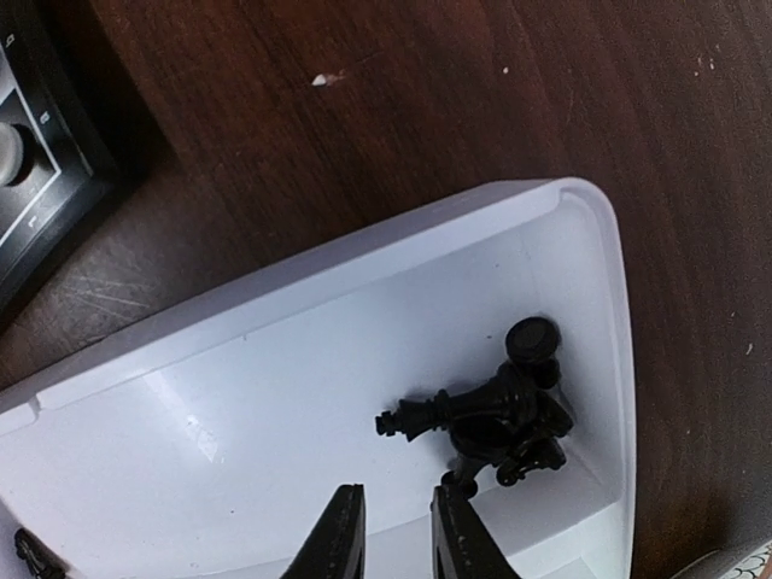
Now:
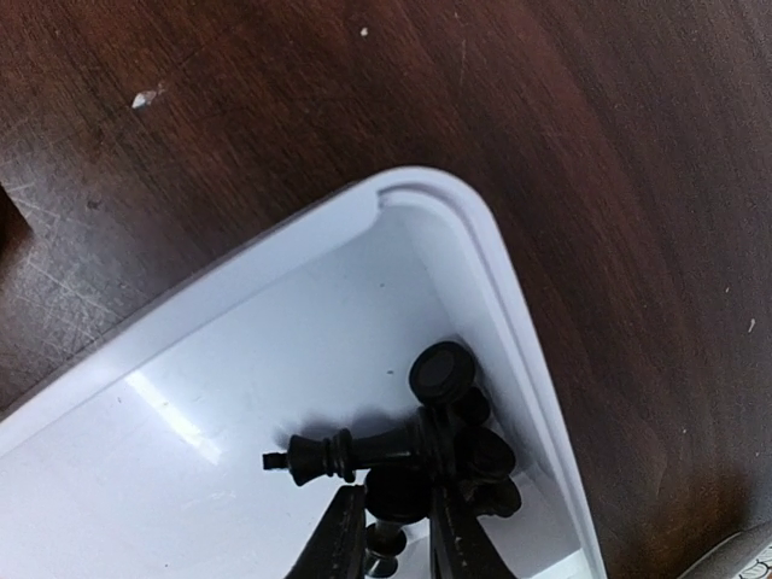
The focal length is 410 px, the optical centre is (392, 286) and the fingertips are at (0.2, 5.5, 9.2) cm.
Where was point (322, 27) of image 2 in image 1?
[476, 59]
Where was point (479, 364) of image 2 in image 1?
[558, 338]
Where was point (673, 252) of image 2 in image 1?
[695, 275]
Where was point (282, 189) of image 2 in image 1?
[432, 178]
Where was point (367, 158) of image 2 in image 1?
[498, 167]
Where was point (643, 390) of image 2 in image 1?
[662, 388]
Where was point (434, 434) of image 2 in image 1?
[521, 388]
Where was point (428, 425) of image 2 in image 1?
[516, 380]
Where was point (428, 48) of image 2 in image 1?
[548, 92]
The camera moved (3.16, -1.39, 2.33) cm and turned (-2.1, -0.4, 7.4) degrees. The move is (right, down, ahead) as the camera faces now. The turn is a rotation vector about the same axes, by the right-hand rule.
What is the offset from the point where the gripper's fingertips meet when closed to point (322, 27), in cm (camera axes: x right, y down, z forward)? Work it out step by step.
In image 1: (476, 59)
Lens distortion: too large to triangulate
Depth by eye ≈ 7.8 cm
Right of the camera ≈ -1.6 cm
Down from the camera ≈ -5.8 cm
From the fingertips = (right, down, depth) - fingertips = (-1.6, -5.8, 7.8) - (0.2, 5.5, 9.2) = (-1.8, -11.3, -1.4) cm
Between the fingers? no
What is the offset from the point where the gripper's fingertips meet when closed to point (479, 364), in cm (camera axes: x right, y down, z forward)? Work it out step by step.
In image 1: (558, 338)
Lens distortion: too large to triangulate
Depth by eye ≈ 9.3 cm
Right of the camera = (x - centre x) × depth / focal length = (479 - 392) × 9.3 / 410 = 2.0 cm
Down from the camera = (y - centre y) × depth / focal length = (364 - 286) × 9.3 / 410 = 1.8 cm
From the fingertips = (right, down, depth) - fingertips = (2.0, 1.8, 9.3) - (0.2, 5.5, 9.2) = (1.8, -3.7, 0.1) cm
Between the fingers? no
